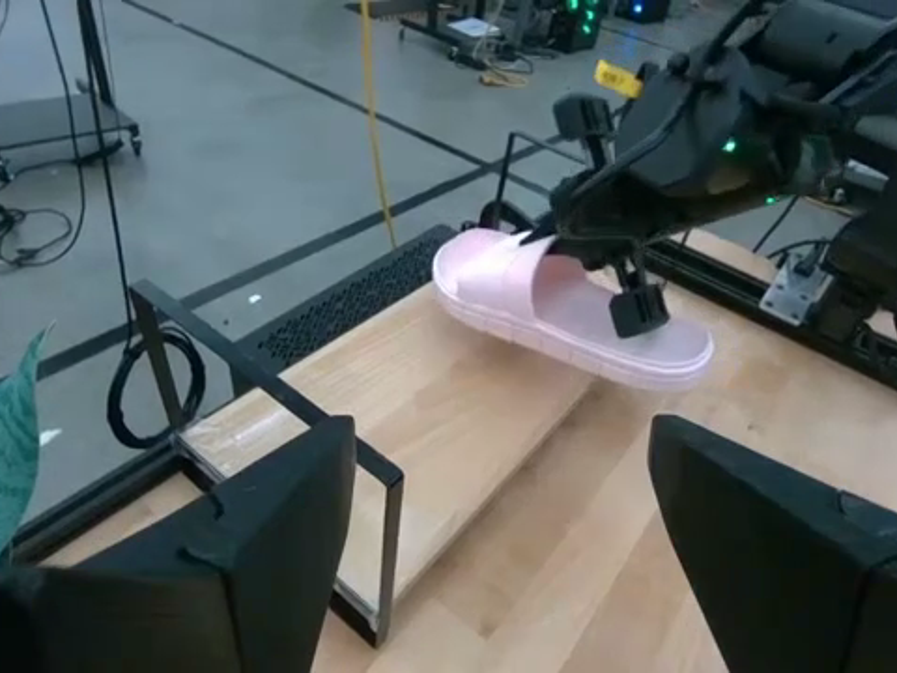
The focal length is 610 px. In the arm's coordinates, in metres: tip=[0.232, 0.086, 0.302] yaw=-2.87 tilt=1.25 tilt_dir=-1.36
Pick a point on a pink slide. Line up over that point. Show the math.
Pink slide: pixel (518, 290)
Where the gripper would land: below the image
Offset right in the image ~ 0.068 m
Offset up in the image ~ 0.317 m
Image right, in the arm's axes = (cos(yaw), sin(yaw)) = (cos(-2.87), sin(-2.87)) = (-0.963, -0.268)
Image up, in the arm's axes = (-sin(yaw), cos(yaw)) = (0.268, -0.963)
Move = offset right * image right + offset up * image up = 0.068 * (-0.963, -0.268) + 0.317 * (0.268, -0.963) = (0.019, -0.323) m
Target = tip + move = (0.232, 0.086) + (0.019, -0.323) = (0.251, -0.237) m
Length of the move = sqrt(0.019**2 + (-0.323)**2) = 0.324 m
Lined up already (within 0.02 m)? 0.324 >= 0.02, so no
